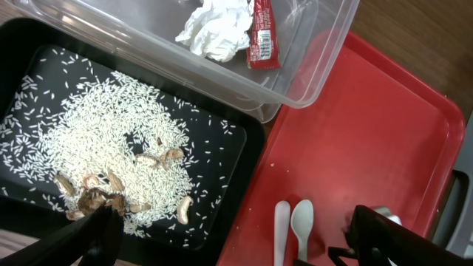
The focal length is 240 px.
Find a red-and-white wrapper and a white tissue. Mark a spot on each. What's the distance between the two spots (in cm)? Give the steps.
Red-and-white wrapper: pixel (263, 49), depth ≈ 27.9 cm
White tissue: pixel (214, 34), depth ≈ 26.0 cm
Gap across the image ≈ 5.6 cm
Depth gap = 27.9 − 26.0 = 1.9 cm
Total distance = √(gap across the image² + depth gap²) = √(5.6² + 1.9²) = 5.9 cm
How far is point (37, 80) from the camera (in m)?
0.25
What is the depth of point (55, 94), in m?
0.25
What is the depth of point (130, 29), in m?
0.17
